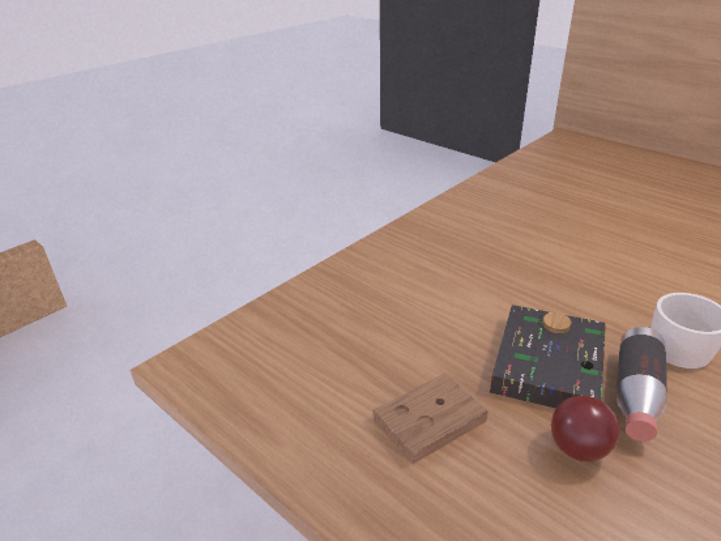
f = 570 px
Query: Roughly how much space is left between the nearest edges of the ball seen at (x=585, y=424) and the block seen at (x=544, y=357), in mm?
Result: approx. 19mm
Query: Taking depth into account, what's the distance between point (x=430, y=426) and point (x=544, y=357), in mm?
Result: approx. 172mm
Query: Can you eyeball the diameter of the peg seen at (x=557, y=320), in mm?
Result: approx. 35mm
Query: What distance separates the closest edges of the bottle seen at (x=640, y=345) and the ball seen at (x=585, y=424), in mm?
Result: approx. 15mm
